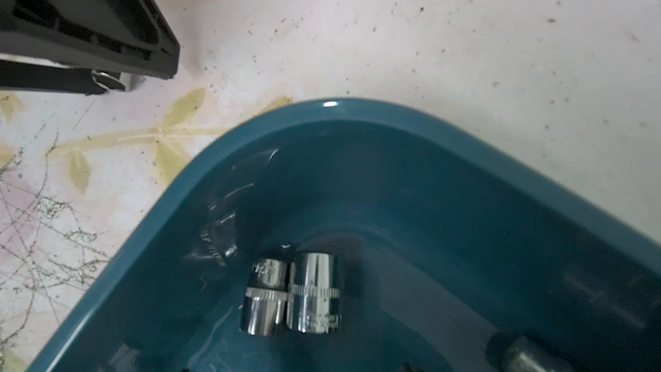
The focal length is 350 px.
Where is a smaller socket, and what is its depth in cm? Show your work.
Location: (266, 296)
Opposite edges: (245, 294), (287, 301)
Apparent size = √((287 − 245)² + (301 − 294)²) = 43 px
Actual size ≈ 1.5 cm
Depth = focal length × actual size ÷ apparent size = 350 × 1.5 ÷ 43 = 12.2 cm
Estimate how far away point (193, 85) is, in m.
0.171
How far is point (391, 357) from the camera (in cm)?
12.7
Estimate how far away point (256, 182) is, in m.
0.099
